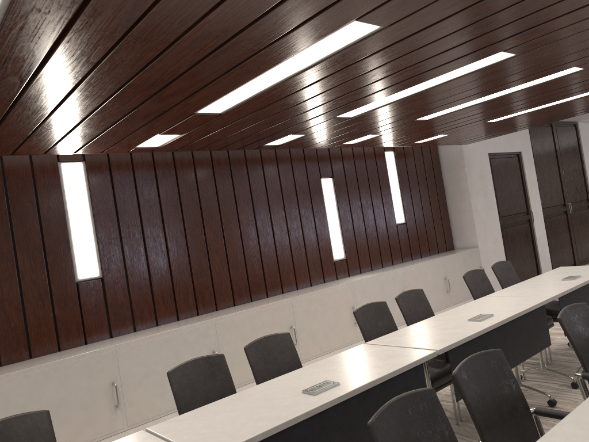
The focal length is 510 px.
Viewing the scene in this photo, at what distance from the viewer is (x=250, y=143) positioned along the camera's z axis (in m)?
4.84

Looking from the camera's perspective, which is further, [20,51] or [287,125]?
[287,125]

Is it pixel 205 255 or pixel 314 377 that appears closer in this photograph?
pixel 314 377

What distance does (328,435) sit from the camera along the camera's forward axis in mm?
2357

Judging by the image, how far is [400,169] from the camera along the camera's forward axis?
24.4 ft

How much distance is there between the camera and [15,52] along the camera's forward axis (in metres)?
2.04

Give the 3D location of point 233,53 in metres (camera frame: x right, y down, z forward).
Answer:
(-0.29, -0.80, 2.42)

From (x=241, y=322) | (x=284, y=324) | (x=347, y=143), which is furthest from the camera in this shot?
(x=347, y=143)

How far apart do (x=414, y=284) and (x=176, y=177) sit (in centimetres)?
340

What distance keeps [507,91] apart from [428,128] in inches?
50.4

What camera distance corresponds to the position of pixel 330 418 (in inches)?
93.6

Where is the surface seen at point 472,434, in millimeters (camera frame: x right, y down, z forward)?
(1232, 1477, 3530)

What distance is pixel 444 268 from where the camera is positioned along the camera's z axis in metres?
7.15

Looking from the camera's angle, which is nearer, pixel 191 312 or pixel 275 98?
pixel 275 98

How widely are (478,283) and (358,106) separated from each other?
218 cm

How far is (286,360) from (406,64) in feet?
6.58

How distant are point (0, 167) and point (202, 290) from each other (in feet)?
6.96

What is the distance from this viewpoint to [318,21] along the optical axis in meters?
2.21

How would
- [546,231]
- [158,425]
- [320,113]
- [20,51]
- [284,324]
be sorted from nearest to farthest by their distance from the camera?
[20,51] < [158,425] < [320,113] < [284,324] < [546,231]

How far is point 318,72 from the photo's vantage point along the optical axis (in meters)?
2.95

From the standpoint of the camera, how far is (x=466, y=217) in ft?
25.9

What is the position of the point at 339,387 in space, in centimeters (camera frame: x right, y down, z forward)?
(22, 82, 253)

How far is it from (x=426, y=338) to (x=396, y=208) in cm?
423
